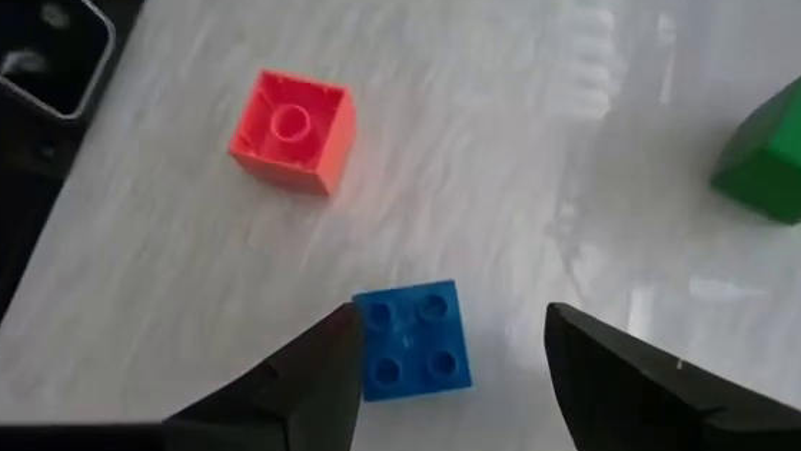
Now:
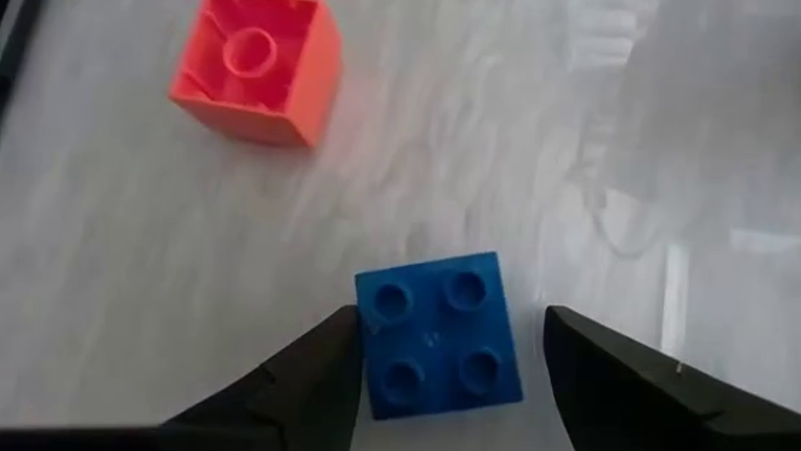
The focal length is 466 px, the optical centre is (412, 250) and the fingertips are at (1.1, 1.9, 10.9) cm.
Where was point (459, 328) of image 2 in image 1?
[428, 334]
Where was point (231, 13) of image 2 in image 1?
[277, 92]
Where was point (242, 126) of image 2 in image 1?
[279, 177]
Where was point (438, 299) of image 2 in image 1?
[414, 314]
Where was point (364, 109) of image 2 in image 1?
[370, 168]
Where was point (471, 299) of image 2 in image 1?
[436, 314]
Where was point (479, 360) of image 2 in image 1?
[442, 357]
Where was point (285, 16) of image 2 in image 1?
[318, 98]
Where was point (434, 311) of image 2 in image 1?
[410, 322]
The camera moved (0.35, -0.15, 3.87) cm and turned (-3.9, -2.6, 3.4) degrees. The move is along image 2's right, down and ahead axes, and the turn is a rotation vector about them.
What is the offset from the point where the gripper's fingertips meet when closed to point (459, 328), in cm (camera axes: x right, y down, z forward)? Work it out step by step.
In image 1: (428, 334)
Lens distortion: small
With the camera's turn undone = (428, 334) rotated by (3.9, 2.6, -3.4) degrees = (453, 300)
Parallax in y = 300 - 328 = -28 px
Pixels from centre = 300 - 250 = 50 px
Depth = (focal length * move down - pixels from centre * move ahead) / parallax = (466 * (-0.15) - 50 * 3.87) / (-28) = (-69.9 - 193.5) / (-28) = -263.4 / (-28) = 9.4 cm
Right of the camera = (x - centre x) * depth / focal length = (459 - 412) * 9.4 / 466 = 0.9 cm
Down from the camera = (y - centre y) * depth / focal length = (328 - 250) * 9.4 / 466 = 1.6 cm
Offset = (right, down, depth) - fingertips = (0.9, 1.6, 9.4) - (1.1, 1.9, 10.9) = (-0.2, -0.3, -1.5) cm
If I closed now, would that point be between the fingertips? yes
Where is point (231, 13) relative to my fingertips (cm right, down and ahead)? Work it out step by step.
In image 1: (277, 92)
Lens distortion: small
With the camera's turn undone = (277, 92) rotated by (3.9, 2.6, -3.4) degrees = (286, 66)
Parallax in x = 286 - 231 = 55 px
Pixels from centre = 286 - 412 = -126 px
Depth = (focal length * move right - pixels from centre * move ahead) / parallax = (466 * 0.35 - (-126) * 3.87) / 55 = (163.1 - (-487.62)) / 55 = 650.72 / 55 = 11.8 cm
Right of the camera ≈ -4.7 cm
Down from the camera ≈ -6.1 cm
Offset = (right, down, depth) - fingertips = (-4.7, -6.1, 11.8) - (1.1, 1.9, 10.9) = (-5.8, -8.0, 0.9) cm
If I closed now, would that point be between the fingertips? no
